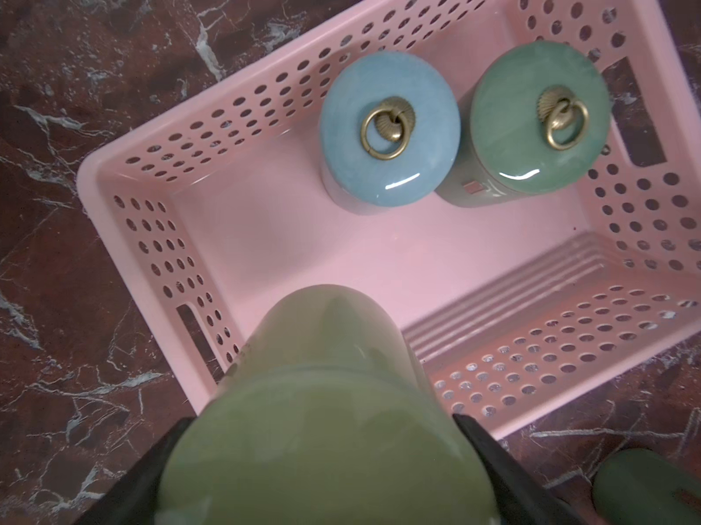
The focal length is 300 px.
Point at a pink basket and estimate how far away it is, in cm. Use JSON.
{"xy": [533, 294], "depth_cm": 26.2}
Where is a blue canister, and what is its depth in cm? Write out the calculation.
Location: (390, 126)
Edges: (320, 135), (460, 129)
Size in the image = sqrt((460 - 320)^2 + (135 - 129)^2) = 140 px
Physical size ≈ 7.8 cm
Depth = focal length * physical size / size in the image = 300 * 7.8 / 140 = 16.7 cm
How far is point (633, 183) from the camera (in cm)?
21.0
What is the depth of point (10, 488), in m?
0.265
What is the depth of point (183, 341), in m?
0.179
